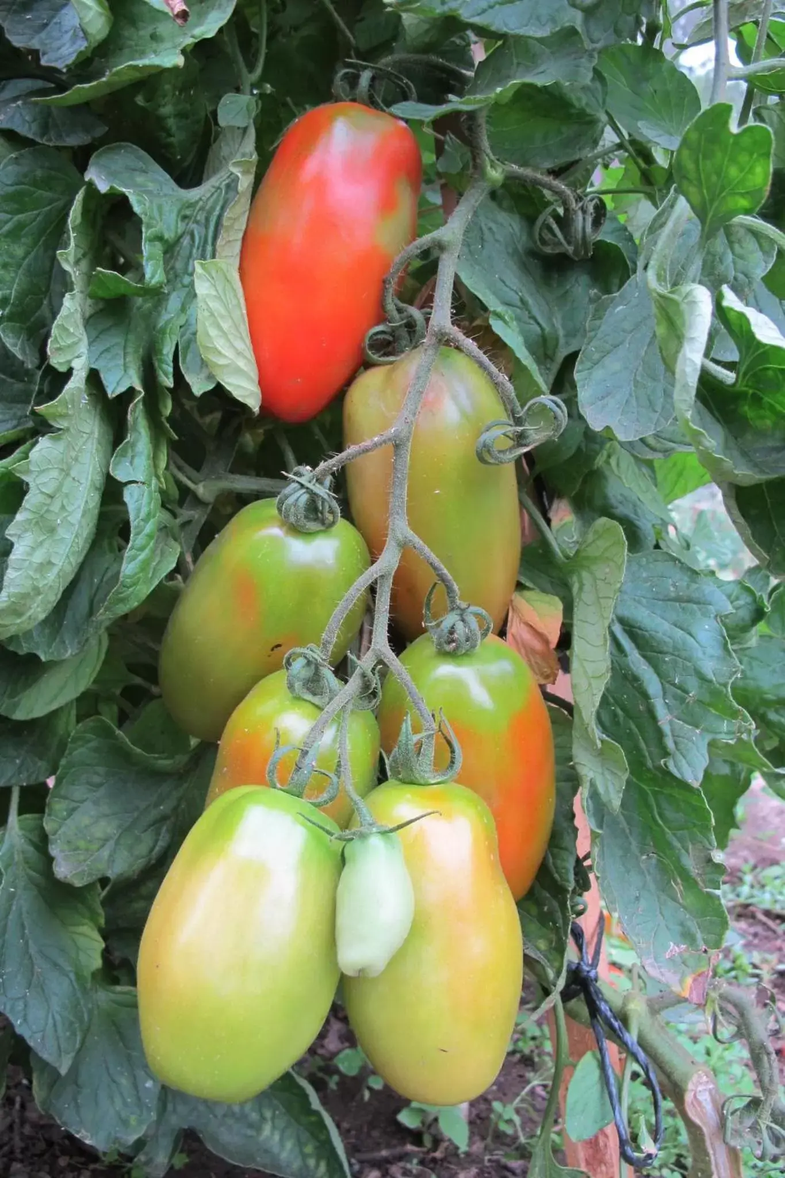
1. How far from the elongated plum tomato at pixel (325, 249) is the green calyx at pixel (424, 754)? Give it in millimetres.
Around 162 mm.
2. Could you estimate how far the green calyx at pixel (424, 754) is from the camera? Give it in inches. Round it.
Around 15 in.
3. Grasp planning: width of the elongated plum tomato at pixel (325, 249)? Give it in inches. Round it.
It's about 2 in across.
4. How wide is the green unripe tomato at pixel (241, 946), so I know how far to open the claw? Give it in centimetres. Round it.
Somewhere near 5 cm.
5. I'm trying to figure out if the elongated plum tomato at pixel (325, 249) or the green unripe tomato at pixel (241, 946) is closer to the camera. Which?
The green unripe tomato is closer.
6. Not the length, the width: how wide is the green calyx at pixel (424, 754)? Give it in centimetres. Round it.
The green calyx at pixel (424, 754): about 2 cm.
